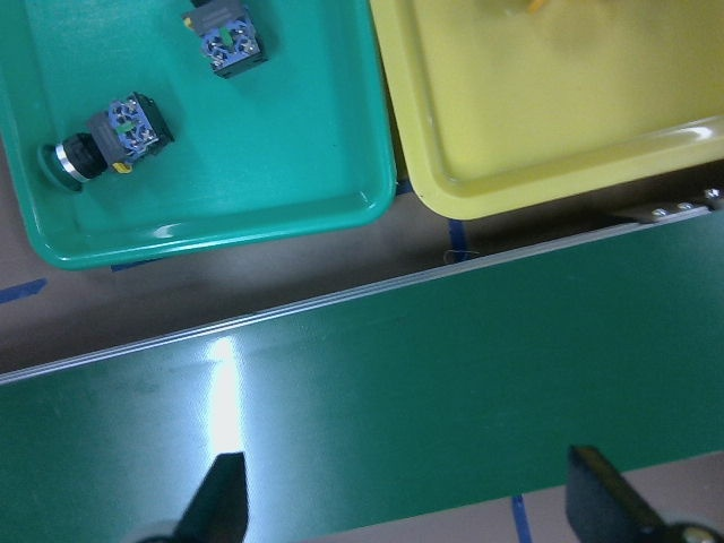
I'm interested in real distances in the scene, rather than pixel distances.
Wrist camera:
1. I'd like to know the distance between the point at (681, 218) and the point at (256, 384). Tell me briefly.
Around 269 mm, point to point.
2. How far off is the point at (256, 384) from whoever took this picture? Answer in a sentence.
That's 328 mm.
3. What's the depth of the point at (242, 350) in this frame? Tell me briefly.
Maybe 324 mm.
